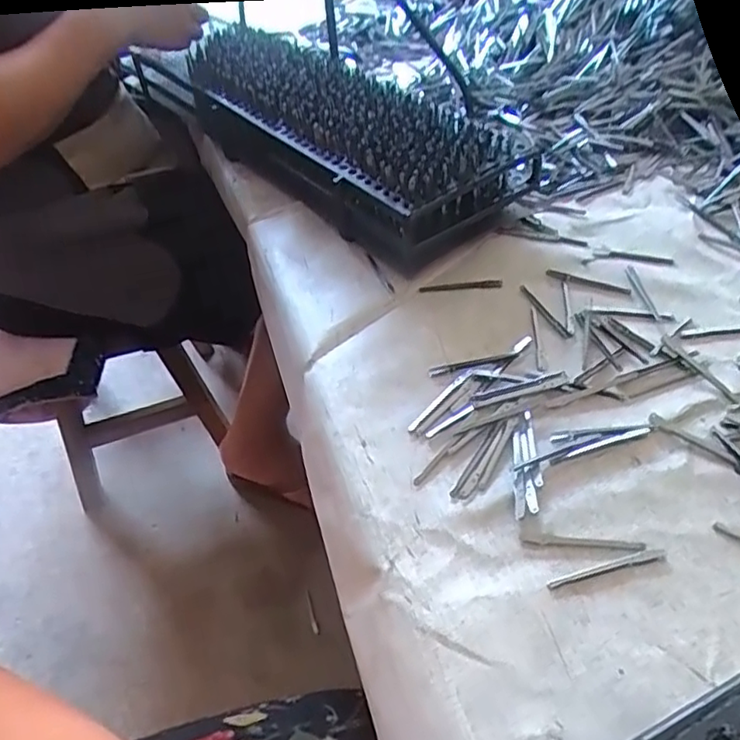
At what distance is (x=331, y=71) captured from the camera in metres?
0.653

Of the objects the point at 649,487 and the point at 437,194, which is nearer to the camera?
the point at 649,487

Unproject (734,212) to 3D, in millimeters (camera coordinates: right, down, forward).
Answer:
(330, -143, 560)

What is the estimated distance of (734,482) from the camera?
0.368m

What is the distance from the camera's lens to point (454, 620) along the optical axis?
12.65 inches

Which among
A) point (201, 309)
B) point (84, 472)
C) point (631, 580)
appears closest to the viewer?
point (631, 580)

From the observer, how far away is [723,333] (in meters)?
0.465

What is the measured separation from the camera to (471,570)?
34.3 cm

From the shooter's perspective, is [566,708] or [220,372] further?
[220,372]

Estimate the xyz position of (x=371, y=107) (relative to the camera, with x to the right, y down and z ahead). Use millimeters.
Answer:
(1, -244, 576)

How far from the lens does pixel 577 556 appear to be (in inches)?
13.72

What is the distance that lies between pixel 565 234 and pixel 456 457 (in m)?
0.263

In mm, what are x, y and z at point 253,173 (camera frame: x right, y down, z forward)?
(-125, -210, 662)

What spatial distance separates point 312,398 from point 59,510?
70.0 cm

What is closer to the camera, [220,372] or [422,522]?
[422,522]

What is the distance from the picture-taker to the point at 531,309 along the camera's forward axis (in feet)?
1.590

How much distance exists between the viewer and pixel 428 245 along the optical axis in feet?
1.657

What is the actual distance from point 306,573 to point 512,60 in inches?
30.36

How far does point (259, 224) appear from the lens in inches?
23.13

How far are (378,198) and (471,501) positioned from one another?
0.267m

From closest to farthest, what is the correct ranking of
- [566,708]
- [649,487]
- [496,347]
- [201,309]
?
[566,708] < [649,487] < [496,347] < [201,309]

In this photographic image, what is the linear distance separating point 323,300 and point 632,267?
261mm

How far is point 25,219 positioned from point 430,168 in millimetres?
417
